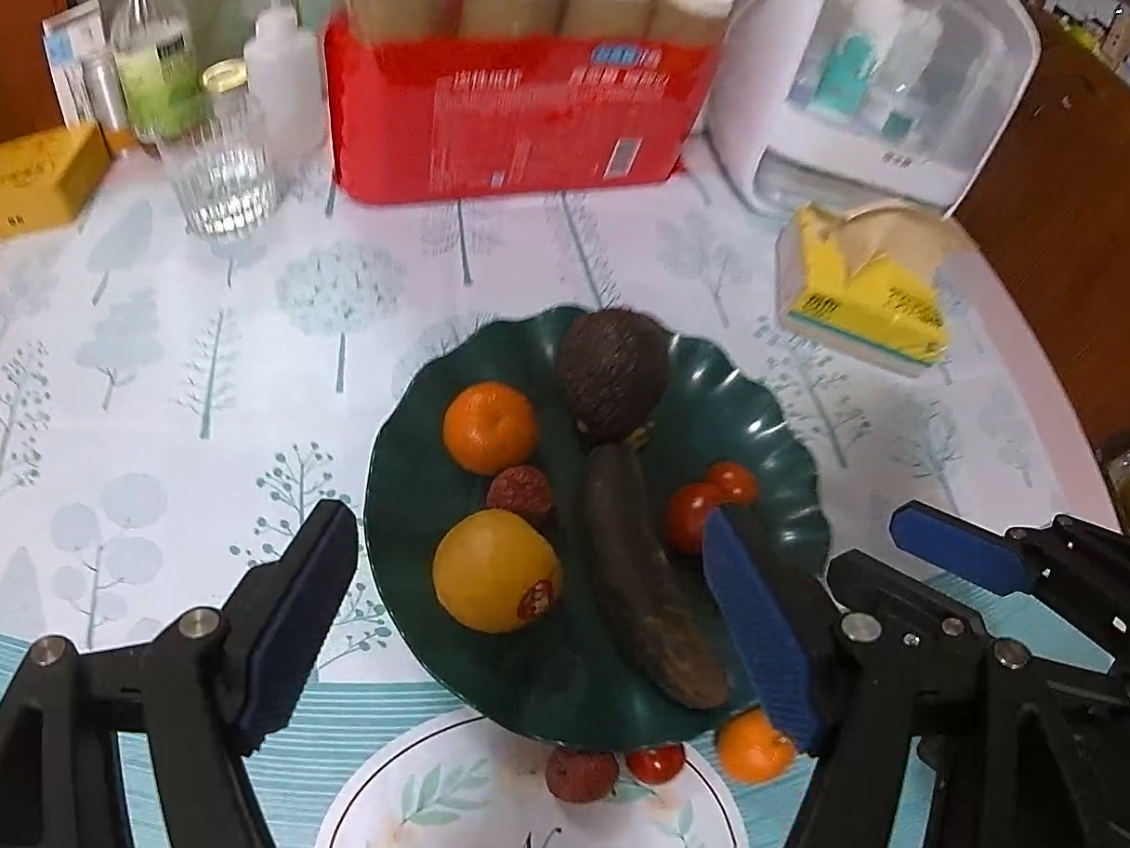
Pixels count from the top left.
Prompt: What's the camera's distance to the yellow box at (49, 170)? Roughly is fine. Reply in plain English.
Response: Measured from the camera, the yellow box at (49, 170) is 35cm away.

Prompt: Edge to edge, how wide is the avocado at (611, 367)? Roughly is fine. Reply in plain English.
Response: The estimated width of the avocado at (611, 367) is 6cm.

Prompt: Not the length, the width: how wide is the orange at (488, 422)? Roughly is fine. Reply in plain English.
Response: The orange at (488, 422) measures 5cm across.

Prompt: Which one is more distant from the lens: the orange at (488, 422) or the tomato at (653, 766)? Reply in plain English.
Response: Between the orange at (488, 422) and the tomato at (653, 766), the more distant from the lens is the orange.

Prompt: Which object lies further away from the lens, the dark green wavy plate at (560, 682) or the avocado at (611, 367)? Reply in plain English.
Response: When the dark green wavy plate at (560, 682) and the avocado at (611, 367) are compared by camera distance, the farther is the avocado.

